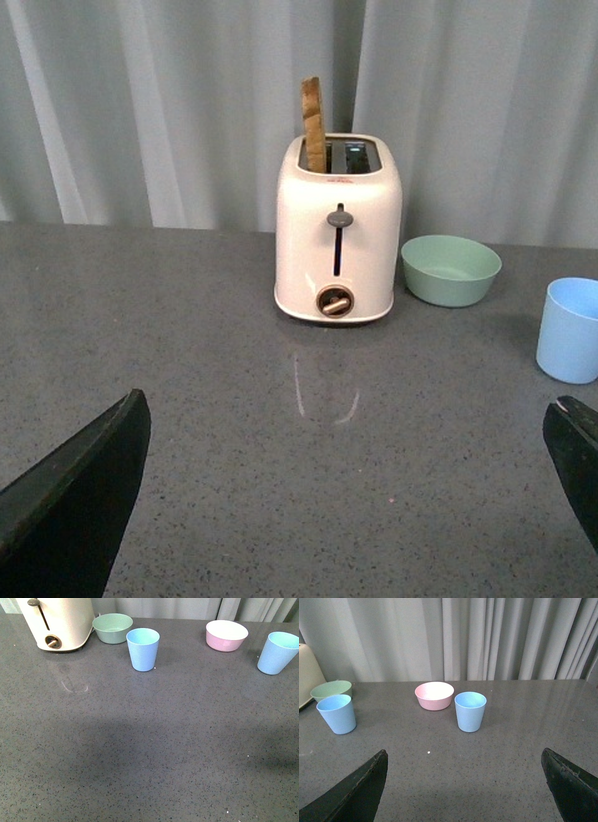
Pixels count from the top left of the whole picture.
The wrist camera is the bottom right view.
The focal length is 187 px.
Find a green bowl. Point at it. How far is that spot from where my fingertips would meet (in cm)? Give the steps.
Where the fingertips would meet: at (463, 753), depth ≈ 10.0 cm
Green bowl: at (331, 690), depth ≈ 64.5 cm
Ahead = object depth - fingertip depth = 64.5 - 10.0 = 54.5 cm
Right of the fingertips ≈ -41.7 cm
Down from the fingertips ≈ -10.0 cm
Total distance = sqrt(ahead^2 + right^2 + down^2) = sqrt(54.5^2 + (-41.7)^2 + (-10.0)^2) = 69.3 cm
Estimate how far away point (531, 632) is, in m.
0.652
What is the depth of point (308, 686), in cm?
61.7
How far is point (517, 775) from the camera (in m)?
0.364
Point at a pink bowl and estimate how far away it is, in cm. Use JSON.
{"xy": [435, 694], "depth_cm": 63.2}
